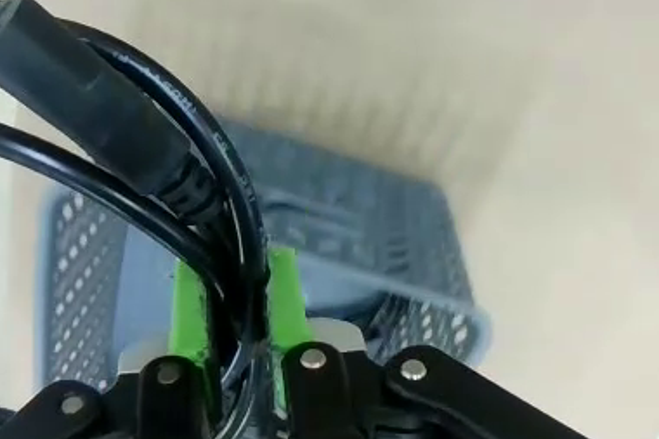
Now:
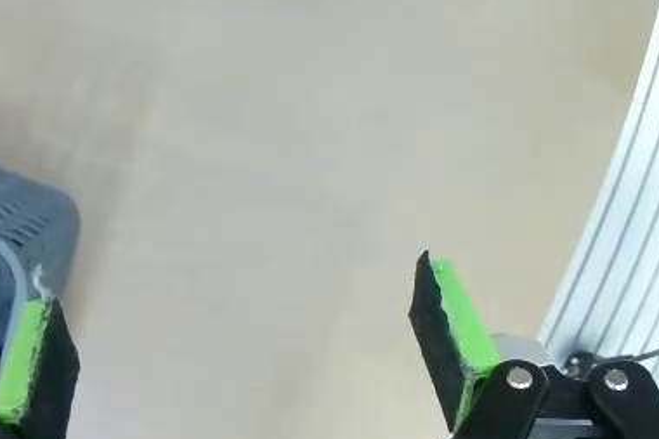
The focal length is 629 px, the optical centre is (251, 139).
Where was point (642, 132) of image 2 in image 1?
out of view
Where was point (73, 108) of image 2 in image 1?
[451, 113]
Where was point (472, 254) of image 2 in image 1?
out of view
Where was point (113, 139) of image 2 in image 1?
[488, 141]
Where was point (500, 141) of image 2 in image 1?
out of view
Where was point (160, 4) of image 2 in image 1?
[542, 17]
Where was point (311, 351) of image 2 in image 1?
[621, 306]
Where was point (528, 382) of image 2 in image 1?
on the gripper
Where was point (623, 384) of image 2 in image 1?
on the gripper
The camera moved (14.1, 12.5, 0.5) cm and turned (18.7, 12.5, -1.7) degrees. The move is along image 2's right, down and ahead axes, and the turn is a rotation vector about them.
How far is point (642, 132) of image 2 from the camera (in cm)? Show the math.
In image 1: out of view, so can't triangulate
Depth ≈ 50.0 cm
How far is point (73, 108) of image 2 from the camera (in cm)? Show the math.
In image 1: (451, 113)
Lens distortion: too large to triangulate
Depth ≈ 35.8 cm
